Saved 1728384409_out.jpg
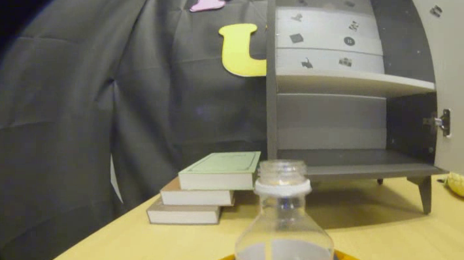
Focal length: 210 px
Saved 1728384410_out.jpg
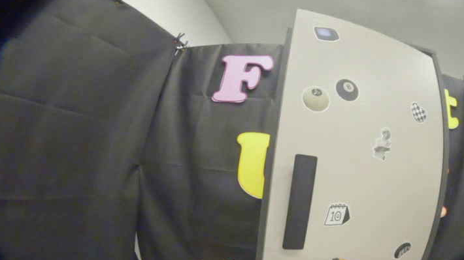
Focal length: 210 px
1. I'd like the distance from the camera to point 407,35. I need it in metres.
1.537 m or so.
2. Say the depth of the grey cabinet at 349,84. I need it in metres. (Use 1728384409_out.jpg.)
Its depth is about 0.383 m.
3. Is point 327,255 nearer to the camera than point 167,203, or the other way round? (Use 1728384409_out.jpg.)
Point 327,255 is closest.
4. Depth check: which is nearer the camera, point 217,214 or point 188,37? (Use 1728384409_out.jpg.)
Point 217,214 is nearer the lens.
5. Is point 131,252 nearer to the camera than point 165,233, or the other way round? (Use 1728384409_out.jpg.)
Going with point 131,252.
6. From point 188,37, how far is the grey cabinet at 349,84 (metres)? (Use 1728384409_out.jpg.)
The distance is about 0.805 m.
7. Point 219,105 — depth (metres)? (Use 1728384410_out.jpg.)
Its depth is about 1.088 m.
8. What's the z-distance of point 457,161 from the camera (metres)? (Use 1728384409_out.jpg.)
Looks like 0.202 m.
